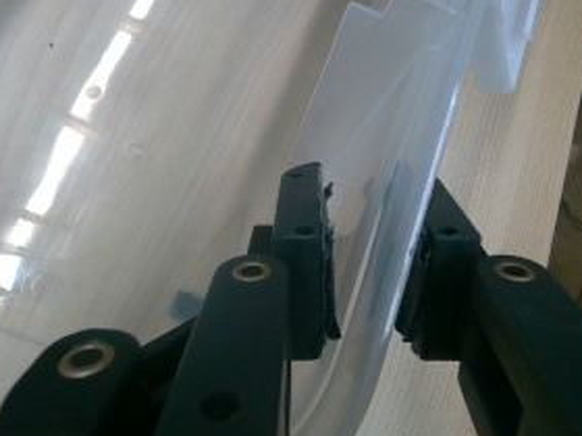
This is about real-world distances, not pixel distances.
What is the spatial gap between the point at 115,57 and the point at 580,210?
0.23 meters

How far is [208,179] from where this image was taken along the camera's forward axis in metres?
0.17

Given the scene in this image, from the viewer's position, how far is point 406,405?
0.16 meters

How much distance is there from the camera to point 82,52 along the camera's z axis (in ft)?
0.57

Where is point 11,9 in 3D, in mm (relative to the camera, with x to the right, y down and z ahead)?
(-105, -79, 176)

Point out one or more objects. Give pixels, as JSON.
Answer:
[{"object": "box wall", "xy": [391, 210]}]

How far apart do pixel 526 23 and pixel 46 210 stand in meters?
0.17

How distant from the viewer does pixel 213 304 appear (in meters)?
0.07

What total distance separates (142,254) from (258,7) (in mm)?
112

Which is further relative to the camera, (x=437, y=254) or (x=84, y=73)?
(x=84, y=73)

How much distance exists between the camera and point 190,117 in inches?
6.90

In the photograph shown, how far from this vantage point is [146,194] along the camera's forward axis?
0.17 metres

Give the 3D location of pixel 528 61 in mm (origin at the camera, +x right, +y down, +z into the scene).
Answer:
(113, -74, 204)

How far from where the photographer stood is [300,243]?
77 millimetres

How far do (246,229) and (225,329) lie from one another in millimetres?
108

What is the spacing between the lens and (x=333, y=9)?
0.19 meters

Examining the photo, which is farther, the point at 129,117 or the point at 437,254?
the point at 129,117

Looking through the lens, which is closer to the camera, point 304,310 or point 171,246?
point 304,310
